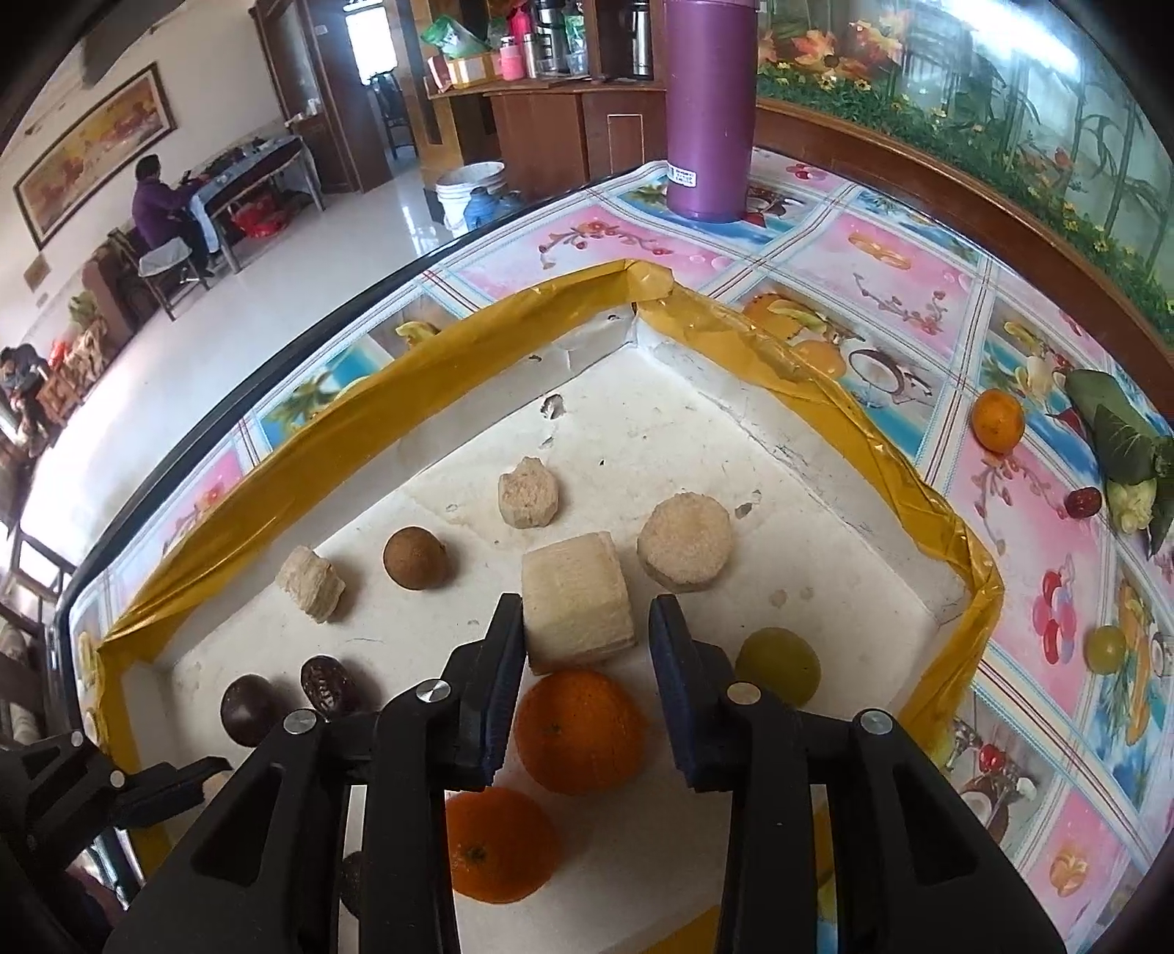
If the beige cube at column 575, row 602 tows the green fruit at column 778, row 665 behind it, which way is the pair heading in the image, left or right?
left
If this picture were rotated 180 degrees, would the beige cube at column 575, row 602 end up to the left or right of the green fruit at column 778, row 665?
right
